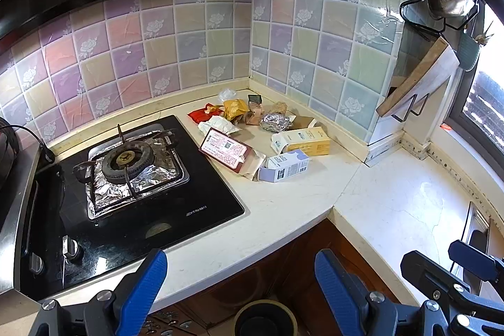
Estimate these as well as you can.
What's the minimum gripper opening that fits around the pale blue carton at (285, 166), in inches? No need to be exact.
The pale blue carton at (285, 166): about 2 in.
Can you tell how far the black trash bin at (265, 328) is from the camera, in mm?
Estimated at 835 mm.
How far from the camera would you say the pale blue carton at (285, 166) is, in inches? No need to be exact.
The depth is 16 in.
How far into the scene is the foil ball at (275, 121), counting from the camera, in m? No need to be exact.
Looks like 0.50 m.
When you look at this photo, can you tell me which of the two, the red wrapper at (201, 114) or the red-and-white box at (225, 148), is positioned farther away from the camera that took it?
The red wrapper, by depth.
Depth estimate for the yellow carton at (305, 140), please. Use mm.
Roughly 456 mm.
